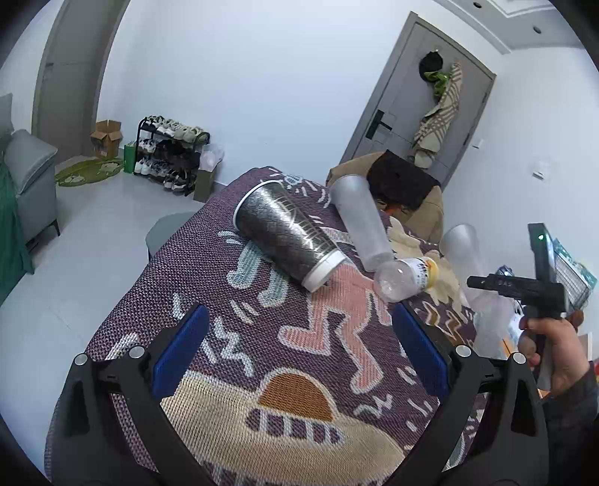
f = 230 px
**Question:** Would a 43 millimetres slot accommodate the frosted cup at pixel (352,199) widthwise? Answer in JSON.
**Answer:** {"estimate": false}

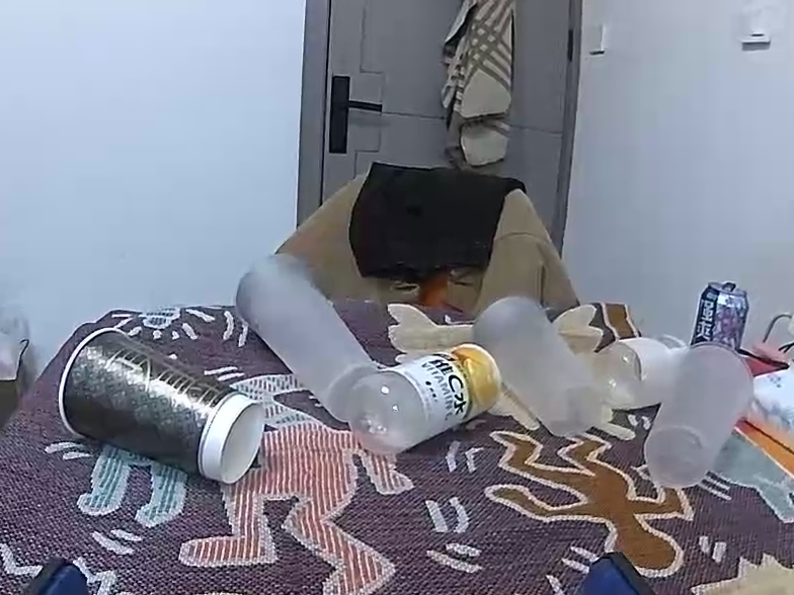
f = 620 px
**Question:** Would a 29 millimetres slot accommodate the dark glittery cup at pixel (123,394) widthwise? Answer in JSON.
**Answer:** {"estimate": false}

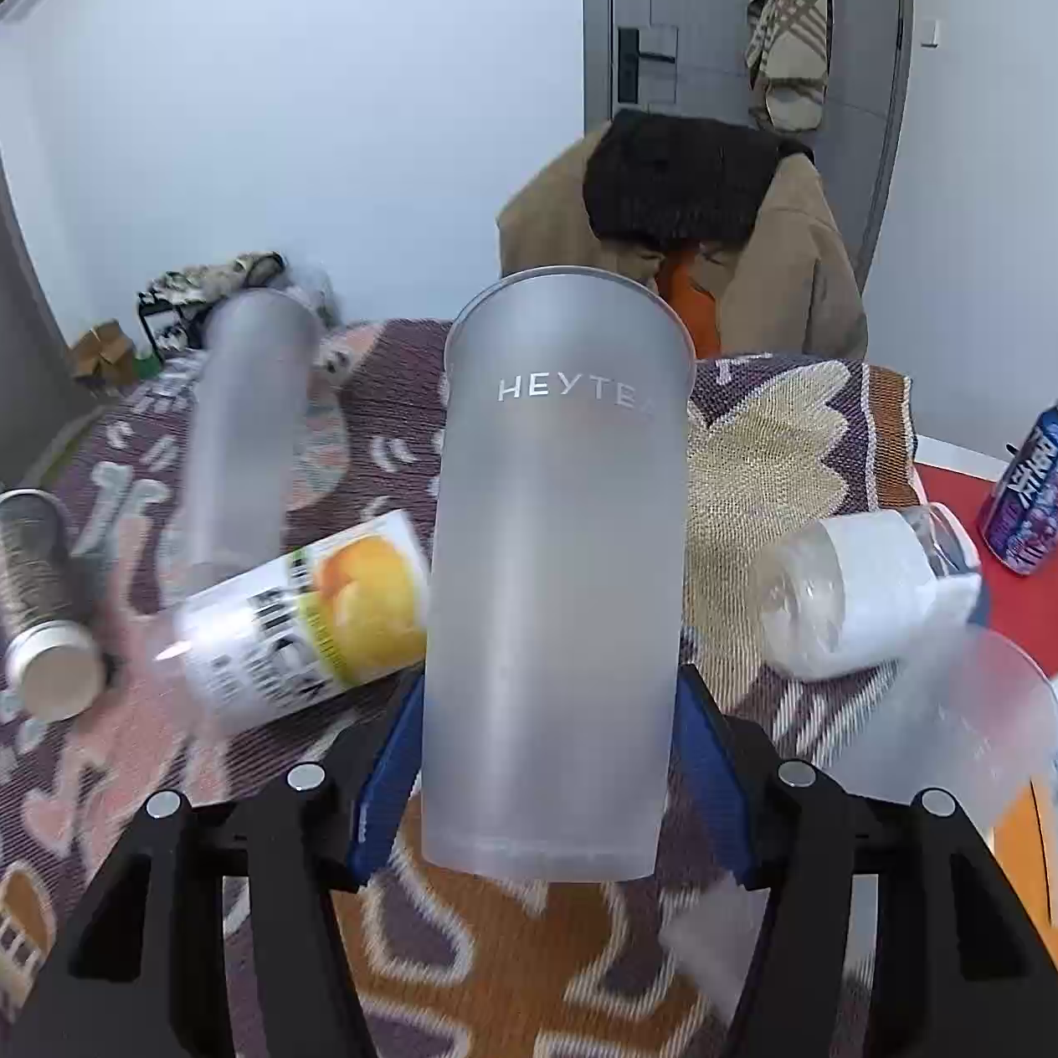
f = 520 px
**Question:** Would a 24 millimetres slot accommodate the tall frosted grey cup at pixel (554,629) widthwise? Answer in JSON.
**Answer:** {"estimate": false}

